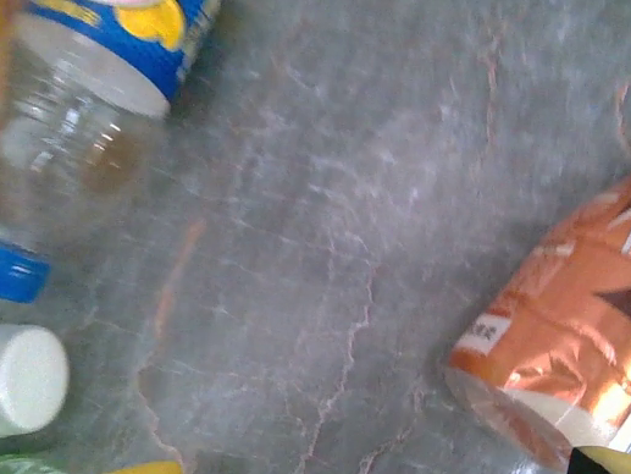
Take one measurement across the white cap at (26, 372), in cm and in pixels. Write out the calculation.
Physical span ≈ 3.9 cm
Edges: (26, 325), (26, 434)
Span in pixels = 434 - 325 = 109 px
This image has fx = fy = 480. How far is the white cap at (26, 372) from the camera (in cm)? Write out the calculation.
Depth = focal length · physical span / span in pixels = 480 · 3.9 / 109 = 17.2 cm
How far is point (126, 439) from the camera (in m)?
0.198
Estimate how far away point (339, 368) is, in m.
0.203
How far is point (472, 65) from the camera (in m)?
0.226
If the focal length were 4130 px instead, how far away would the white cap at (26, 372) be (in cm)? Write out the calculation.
Depth = focal length · physical span / span in pixels = 4130 · 3.9 / 109 = 147.8 cm
